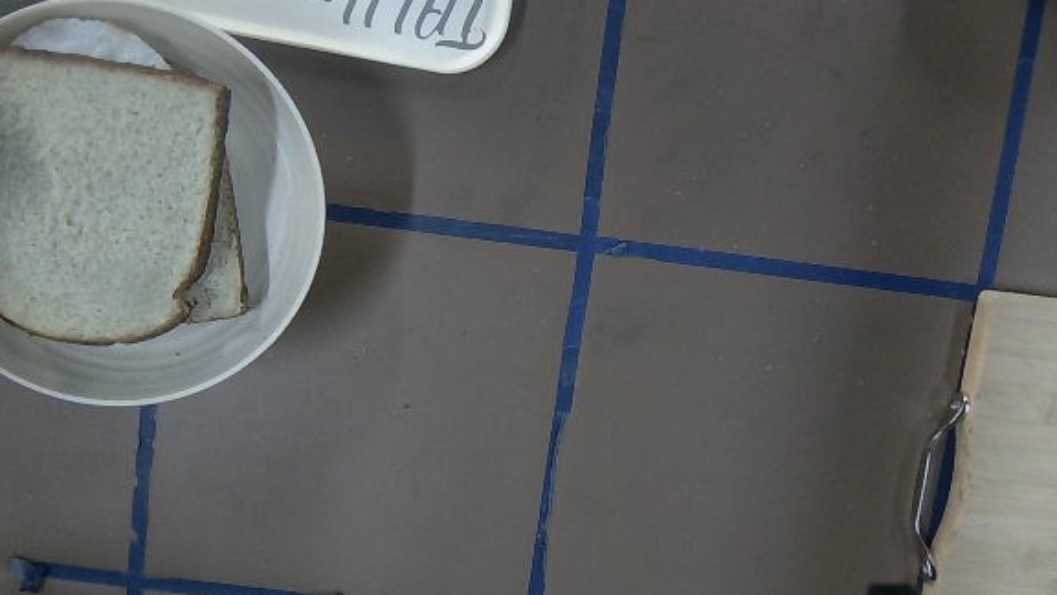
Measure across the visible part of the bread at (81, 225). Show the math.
Actual span ≈ 13.6 cm
Opposite edges: (69, 341), (100, 62)
Span in pixels = √((100 − 69)² + (341 − 62)²) = 281 px
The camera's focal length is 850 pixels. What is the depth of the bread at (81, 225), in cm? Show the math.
Depth = focal length × actual span ÷ span in pixels = 850 × 13.6 ÷ 281 = 41.1 cm
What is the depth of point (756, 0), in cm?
47.9
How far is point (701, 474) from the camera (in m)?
0.51
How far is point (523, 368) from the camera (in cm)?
50.5
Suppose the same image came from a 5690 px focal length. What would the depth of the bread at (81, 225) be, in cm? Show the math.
Depth = focal length × actual span ÷ span in pixels = 5690 × 13.6 ÷ 281 = 275.4 cm
